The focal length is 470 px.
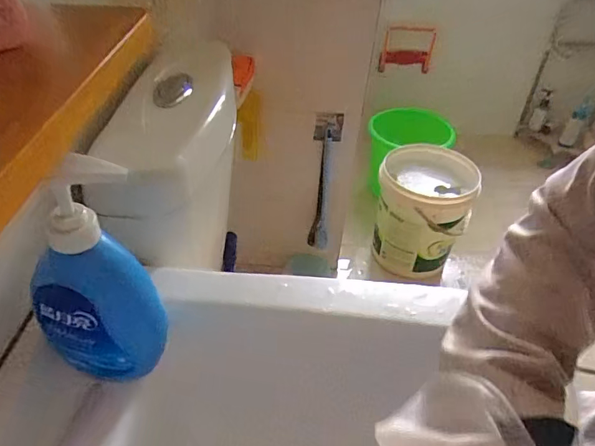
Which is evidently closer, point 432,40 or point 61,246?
point 61,246

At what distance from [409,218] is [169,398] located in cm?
116.6

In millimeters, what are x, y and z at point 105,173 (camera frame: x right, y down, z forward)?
(-127, -33, 306)

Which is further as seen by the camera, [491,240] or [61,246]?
[491,240]

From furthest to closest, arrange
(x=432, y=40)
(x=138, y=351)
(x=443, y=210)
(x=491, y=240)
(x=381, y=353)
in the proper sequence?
(x=432, y=40)
(x=491, y=240)
(x=443, y=210)
(x=381, y=353)
(x=138, y=351)

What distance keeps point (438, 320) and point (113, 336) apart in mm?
306

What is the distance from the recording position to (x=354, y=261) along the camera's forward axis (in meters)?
1.77

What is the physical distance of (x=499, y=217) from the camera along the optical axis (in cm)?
178.5

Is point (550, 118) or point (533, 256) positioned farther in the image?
point (550, 118)

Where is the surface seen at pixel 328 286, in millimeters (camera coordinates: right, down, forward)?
(33, 67, 494)

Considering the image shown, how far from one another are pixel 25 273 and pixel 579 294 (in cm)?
40.0

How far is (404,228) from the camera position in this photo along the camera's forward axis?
1.54 meters

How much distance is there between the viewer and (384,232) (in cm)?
160.9

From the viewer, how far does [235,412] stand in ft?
1.59

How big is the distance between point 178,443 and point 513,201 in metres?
1.67

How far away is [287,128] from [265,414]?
1147 millimetres

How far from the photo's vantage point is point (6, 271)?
349 mm

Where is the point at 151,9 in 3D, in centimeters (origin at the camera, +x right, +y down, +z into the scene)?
(-23.4, -34.2, 74.1)

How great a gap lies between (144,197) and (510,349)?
344 mm

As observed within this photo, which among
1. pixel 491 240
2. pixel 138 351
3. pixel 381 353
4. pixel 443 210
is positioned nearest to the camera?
pixel 138 351

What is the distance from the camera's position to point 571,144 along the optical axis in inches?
91.98

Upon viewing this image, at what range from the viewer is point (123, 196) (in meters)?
0.45

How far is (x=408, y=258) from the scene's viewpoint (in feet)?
5.35
